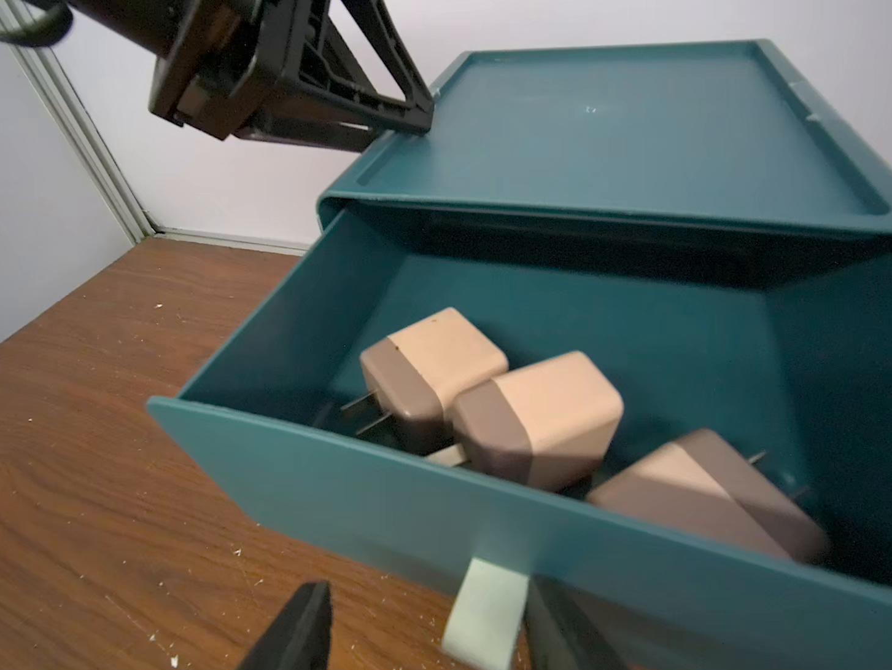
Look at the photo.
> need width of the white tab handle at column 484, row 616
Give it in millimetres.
16 mm
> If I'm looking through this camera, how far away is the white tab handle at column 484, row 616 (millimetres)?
97 mm
